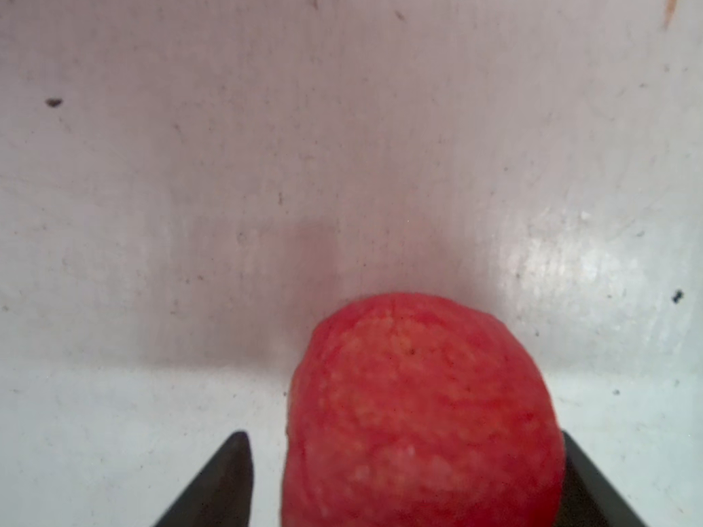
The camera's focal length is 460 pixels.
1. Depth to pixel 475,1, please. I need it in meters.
0.079 meters from the camera.
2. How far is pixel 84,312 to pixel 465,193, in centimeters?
Roughly 9.4 centimeters.
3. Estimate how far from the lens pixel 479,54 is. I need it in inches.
Somewhere near 3.3 inches.
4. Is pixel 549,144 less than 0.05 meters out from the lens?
No.
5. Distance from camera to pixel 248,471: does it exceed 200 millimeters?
No.
